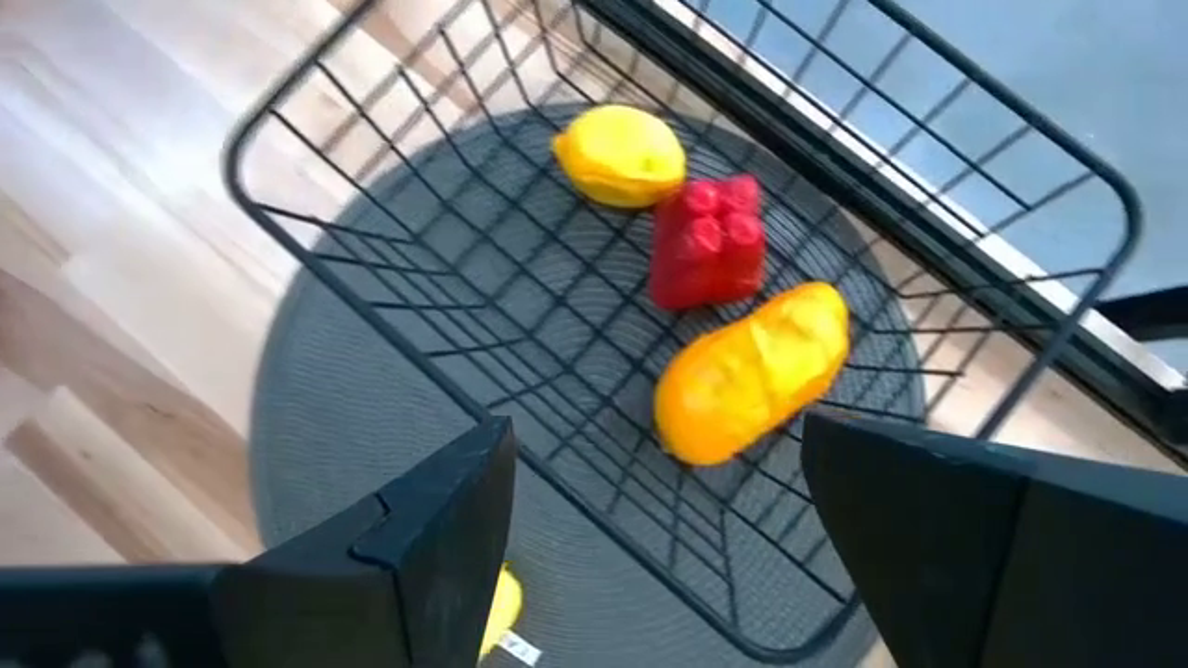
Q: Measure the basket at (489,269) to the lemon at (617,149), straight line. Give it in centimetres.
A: Roughly 10.0 centimetres.
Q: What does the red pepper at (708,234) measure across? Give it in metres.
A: The red pepper at (708,234): about 0.055 metres.
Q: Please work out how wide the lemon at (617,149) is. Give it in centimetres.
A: Just about 5.4 centimetres.
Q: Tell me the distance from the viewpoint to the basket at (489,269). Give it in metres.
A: It's about 0.346 metres away.
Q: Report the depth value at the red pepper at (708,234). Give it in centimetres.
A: Close to 27.8 centimetres.
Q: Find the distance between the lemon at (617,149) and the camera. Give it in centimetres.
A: I'd estimate 30.7 centimetres.
